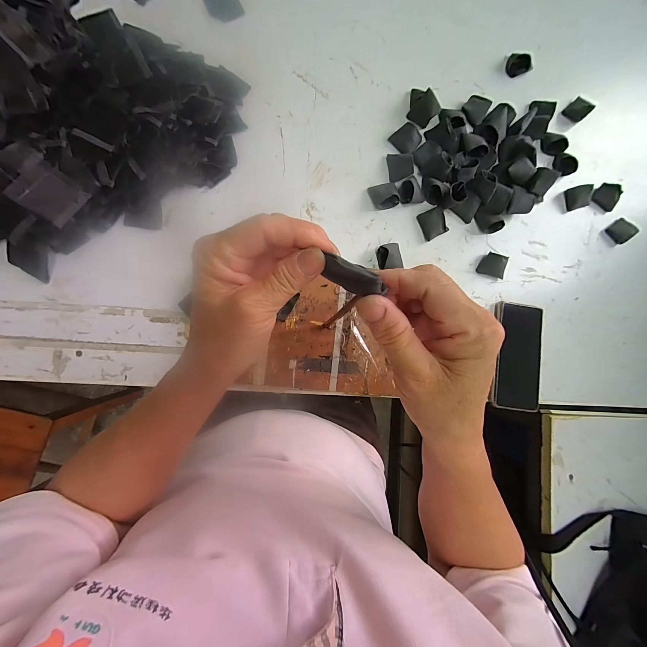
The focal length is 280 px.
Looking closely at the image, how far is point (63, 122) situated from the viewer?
0.31 meters

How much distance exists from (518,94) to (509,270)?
306 mm

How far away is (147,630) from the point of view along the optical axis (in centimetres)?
12.7

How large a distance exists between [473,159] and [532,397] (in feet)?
1.24

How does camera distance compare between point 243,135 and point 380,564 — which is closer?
point 380,564

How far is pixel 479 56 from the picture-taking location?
0.48 m

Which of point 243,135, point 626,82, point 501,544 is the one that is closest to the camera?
point 501,544

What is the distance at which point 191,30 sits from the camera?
0.40m

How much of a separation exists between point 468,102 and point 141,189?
507mm

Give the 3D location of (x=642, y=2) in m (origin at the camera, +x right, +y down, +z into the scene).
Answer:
(0.601, -0.604, 0.521)

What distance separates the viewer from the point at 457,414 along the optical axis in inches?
5.94

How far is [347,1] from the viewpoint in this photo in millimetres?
440

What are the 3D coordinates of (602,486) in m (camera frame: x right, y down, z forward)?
(0.444, 0.259, 0.441)

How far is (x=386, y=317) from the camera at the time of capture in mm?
151

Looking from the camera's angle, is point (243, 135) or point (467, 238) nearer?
point (243, 135)

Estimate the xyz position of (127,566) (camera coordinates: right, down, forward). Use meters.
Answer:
(-0.105, 0.131, 0.149)

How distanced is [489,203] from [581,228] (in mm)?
196

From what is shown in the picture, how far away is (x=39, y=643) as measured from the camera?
0.361 ft

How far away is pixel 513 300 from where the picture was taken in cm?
44.0

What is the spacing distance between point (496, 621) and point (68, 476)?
0.33m

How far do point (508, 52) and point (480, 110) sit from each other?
145mm

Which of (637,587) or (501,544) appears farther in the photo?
(637,587)

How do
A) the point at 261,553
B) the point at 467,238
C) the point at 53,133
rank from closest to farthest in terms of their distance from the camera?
the point at 261,553, the point at 53,133, the point at 467,238
